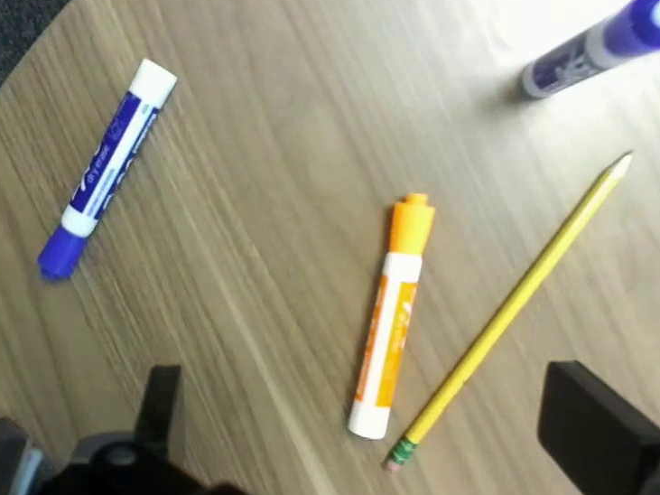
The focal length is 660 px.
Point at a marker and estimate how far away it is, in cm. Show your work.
Pixel: (153, 82)
Endpoints: (49, 278), (161, 67)
Size in pixels = √((161 - 49)² + (278 - 67)²) = 239 px
Actual size ≈ 12.0 cm
Depth = focal length × actual size / size in pixels = 660 × 12.0 / 239 = 33.1 cm
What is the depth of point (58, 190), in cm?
35.1
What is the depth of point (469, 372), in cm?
32.8
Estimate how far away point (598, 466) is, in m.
0.136
